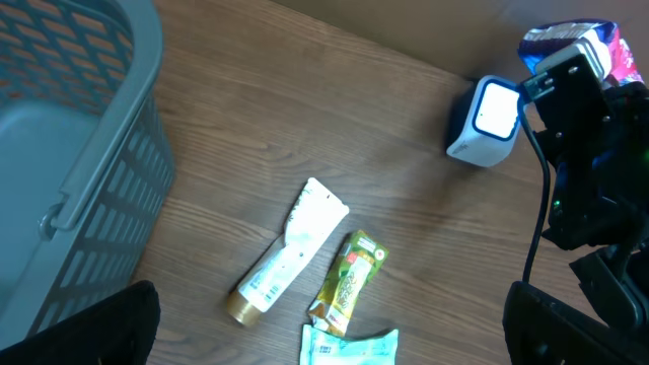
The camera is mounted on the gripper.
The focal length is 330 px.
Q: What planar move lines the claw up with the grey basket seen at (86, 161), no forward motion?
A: left: 0.14 meters, up: 0.00 meters
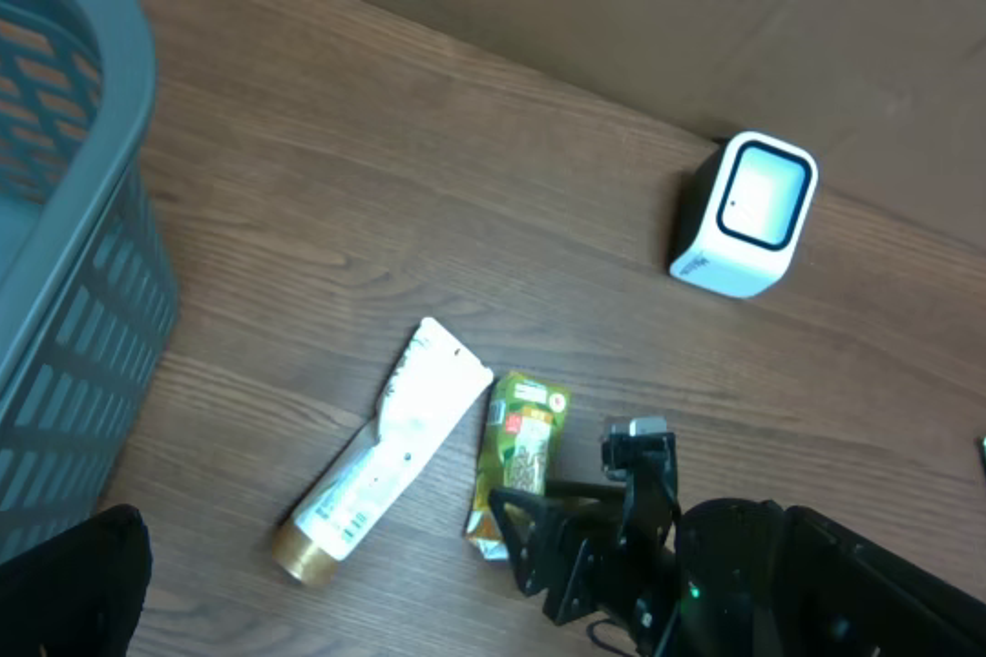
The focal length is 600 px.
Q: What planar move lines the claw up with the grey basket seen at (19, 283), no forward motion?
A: left: 0.14 meters, up: 0.00 meters
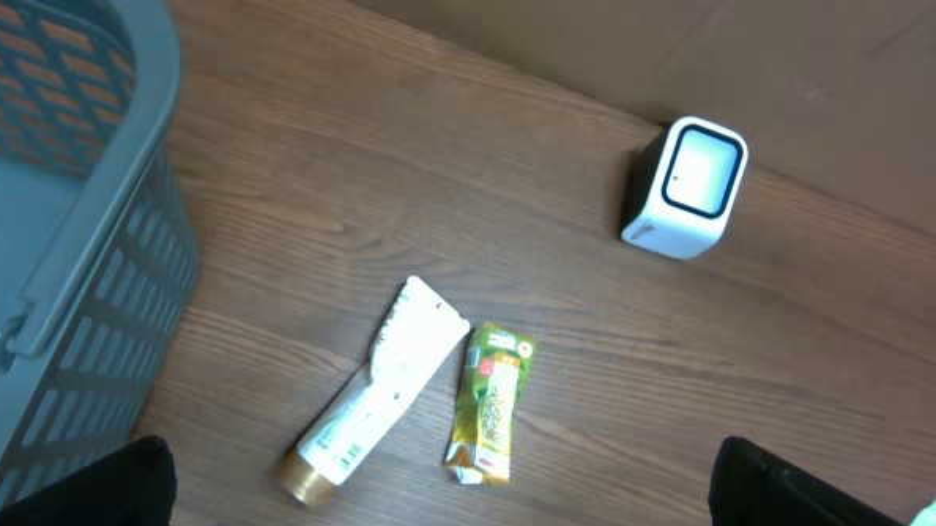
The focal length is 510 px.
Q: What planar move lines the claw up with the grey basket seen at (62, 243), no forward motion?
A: left: 0.14 meters, up: 0.00 meters
